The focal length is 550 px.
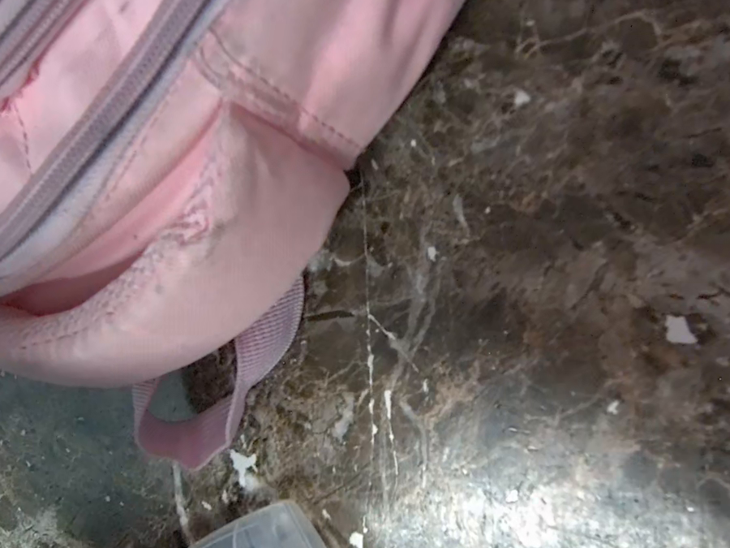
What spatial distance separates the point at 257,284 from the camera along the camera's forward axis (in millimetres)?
139

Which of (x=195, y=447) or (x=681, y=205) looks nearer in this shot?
(x=681, y=205)

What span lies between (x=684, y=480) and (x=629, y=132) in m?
0.082

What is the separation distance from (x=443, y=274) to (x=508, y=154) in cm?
3.5

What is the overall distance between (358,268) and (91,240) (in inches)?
2.88

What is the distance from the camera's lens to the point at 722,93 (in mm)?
124

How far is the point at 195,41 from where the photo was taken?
4.88 inches

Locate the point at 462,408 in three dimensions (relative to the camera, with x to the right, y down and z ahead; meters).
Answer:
(0.029, 0.038, 0.156)

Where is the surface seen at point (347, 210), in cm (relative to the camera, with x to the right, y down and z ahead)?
(-0.5, -1.7, 17.1)

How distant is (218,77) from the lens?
12.2 cm

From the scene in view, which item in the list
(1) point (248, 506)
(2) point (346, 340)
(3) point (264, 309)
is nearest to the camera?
(3) point (264, 309)

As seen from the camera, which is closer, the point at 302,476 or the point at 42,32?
the point at 42,32

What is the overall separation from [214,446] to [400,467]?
0.201 feet

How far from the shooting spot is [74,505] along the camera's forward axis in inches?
9.52

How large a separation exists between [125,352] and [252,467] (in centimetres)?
7.3

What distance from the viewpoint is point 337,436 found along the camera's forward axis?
0.581 feet

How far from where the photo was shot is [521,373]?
0.148 metres

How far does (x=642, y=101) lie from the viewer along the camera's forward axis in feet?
0.433

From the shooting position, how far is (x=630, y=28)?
133mm

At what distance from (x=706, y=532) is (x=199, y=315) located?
0.136 metres

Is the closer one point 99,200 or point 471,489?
point 99,200

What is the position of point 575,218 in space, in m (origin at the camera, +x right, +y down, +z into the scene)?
(0.055, -0.013, 0.140)

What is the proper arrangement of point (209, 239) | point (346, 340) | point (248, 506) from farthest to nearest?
point (248, 506) → point (346, 340) → point (209, 239)
